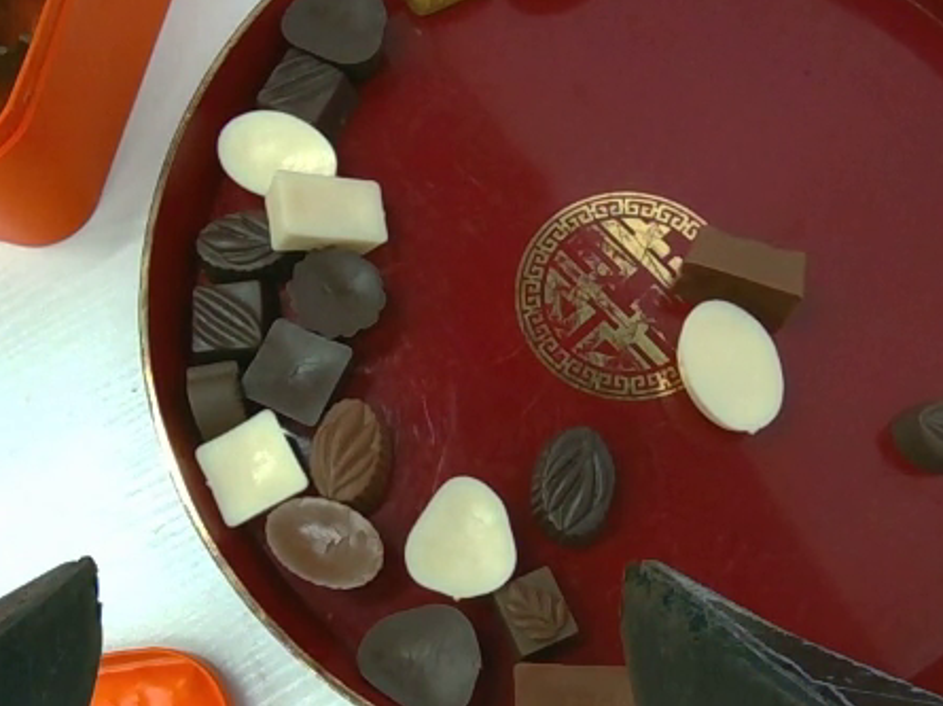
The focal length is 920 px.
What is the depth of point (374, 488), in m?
0.276
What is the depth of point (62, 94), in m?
0.280
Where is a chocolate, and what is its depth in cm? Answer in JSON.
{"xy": [418, 651], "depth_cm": 25.7}
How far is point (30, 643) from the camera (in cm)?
11.8
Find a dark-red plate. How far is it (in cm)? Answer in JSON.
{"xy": [878, 113], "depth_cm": 29.4}
